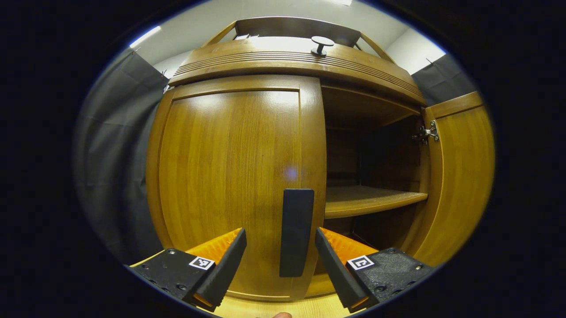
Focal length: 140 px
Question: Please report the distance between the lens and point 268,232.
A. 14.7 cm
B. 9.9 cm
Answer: A.

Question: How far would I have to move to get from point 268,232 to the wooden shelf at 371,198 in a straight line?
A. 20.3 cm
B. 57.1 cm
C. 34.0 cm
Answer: A.

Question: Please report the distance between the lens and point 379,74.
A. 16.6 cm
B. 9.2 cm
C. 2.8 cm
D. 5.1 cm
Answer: A.

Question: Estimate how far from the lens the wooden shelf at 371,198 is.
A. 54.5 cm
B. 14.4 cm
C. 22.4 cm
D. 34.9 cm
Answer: C.

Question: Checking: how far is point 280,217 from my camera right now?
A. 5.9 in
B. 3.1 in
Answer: A.

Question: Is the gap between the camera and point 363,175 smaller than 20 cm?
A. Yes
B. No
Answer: B.

